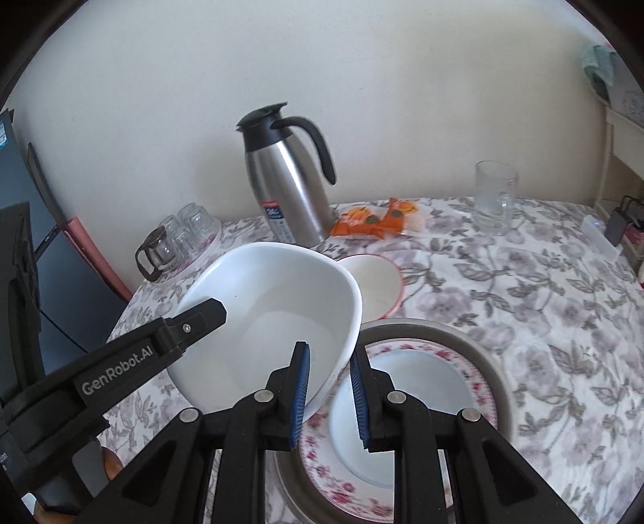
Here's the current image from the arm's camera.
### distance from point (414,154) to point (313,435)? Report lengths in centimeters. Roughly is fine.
About 53 cm, straight-line.

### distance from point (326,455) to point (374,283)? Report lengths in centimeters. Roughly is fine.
About 23 cm, straight-line.

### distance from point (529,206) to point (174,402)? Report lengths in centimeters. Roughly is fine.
About 79 cm, straight-line.

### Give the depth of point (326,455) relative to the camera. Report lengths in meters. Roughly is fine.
Roughly 0.19 m.

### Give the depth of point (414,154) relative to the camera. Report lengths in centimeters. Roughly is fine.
Its depth is about 46 cm.

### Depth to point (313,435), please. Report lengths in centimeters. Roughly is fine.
It's about 21 cm away.

